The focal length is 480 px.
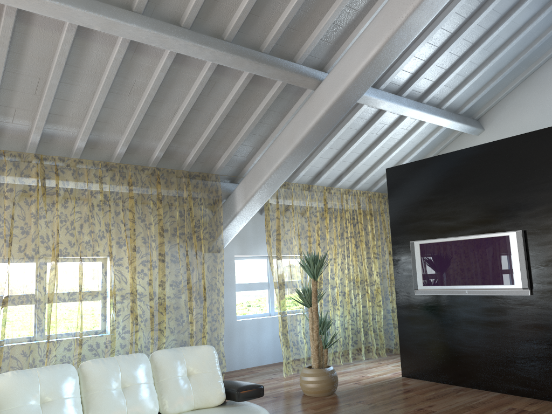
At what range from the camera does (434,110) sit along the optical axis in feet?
20.5

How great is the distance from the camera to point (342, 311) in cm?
1293

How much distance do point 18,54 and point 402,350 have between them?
5.11 meters

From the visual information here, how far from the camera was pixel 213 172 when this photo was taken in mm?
6042

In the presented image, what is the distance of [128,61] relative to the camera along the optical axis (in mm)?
4286

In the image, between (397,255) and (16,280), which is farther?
(16,280)

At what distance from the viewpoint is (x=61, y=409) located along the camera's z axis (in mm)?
2754

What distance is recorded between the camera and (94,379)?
2966 millimetres

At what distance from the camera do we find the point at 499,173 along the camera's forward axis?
5.02 meters

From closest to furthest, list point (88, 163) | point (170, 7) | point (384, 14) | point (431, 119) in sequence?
point (170, 7) < point (384, 14) < point (431, 119) < point (88, 163)

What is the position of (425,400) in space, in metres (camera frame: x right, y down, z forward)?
(1.48, 1.92, 4.75)

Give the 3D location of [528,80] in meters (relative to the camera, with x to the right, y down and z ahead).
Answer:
(3.43, -1.72, 6.49)

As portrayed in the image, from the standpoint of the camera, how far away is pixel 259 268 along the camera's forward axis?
292 inches

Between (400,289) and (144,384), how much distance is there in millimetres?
3689

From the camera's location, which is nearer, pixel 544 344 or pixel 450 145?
pixel 544 344

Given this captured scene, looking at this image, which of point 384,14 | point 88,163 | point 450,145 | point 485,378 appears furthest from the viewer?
point 88,163

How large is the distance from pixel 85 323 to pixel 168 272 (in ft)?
6.32

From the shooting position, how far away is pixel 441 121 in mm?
6346

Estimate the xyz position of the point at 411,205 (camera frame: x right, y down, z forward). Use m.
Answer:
(1.66, -0.02, 5.87)

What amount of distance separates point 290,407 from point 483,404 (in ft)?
6.01

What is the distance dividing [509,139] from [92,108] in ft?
13.8

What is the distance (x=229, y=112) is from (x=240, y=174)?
3.99 feet

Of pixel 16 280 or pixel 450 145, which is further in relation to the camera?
pixel 16 280
